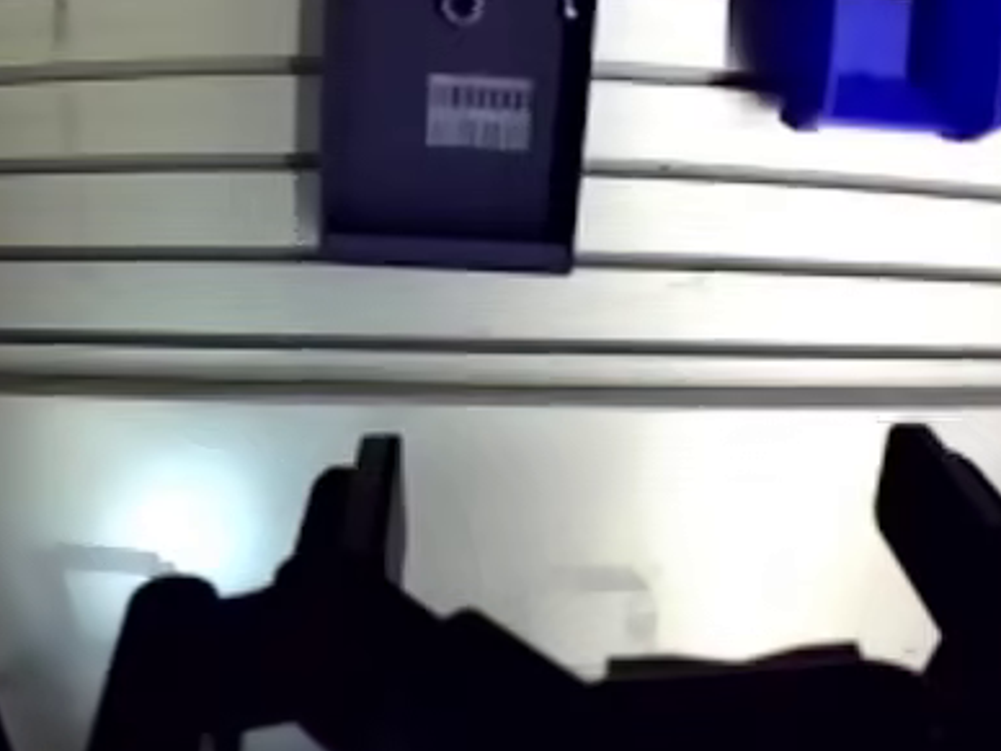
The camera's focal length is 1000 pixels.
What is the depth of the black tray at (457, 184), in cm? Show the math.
True span ≈ 12.7 cm
Edges: (324, 47), (592, 61)
Apparent span = √((592 - 324)² + (61 - 47)²) = 268 px
Depth = focal length × true span / apparent span = 1000 × 12.7 / 268 = 47.4 cm
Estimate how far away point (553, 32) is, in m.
0.46
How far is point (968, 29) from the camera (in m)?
0.43
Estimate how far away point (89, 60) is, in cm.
46.5
